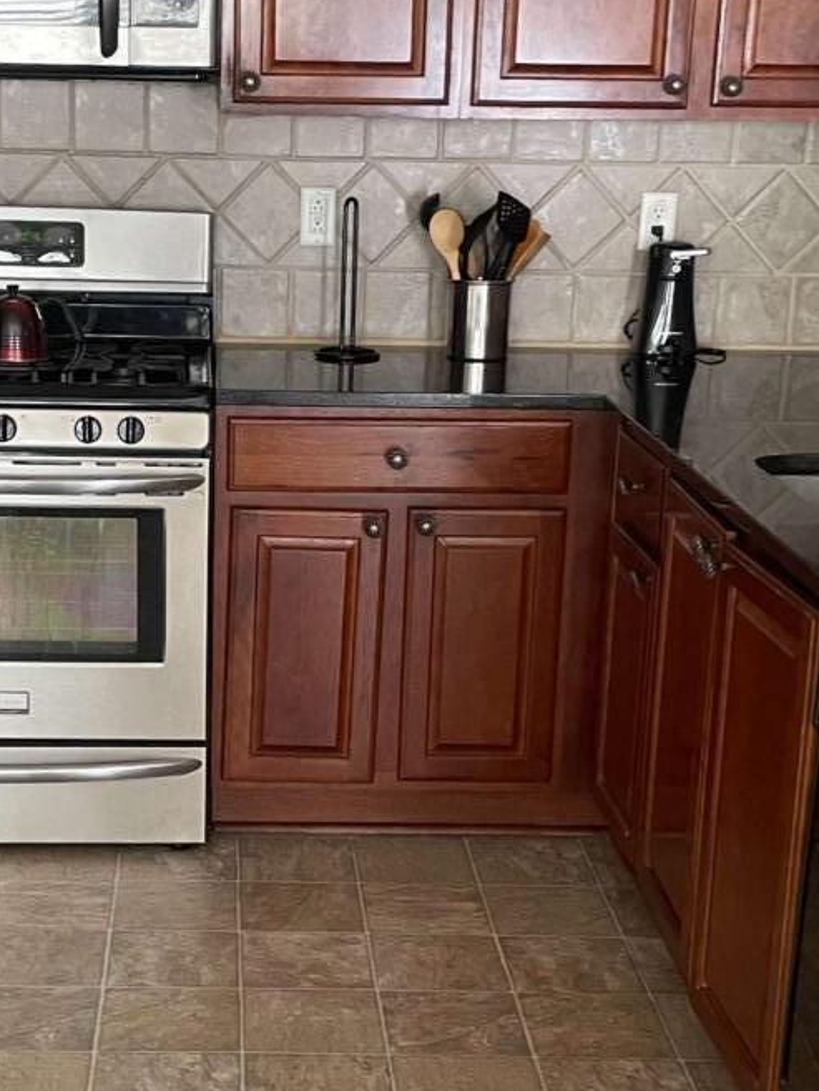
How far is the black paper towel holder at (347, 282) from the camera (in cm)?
404.5
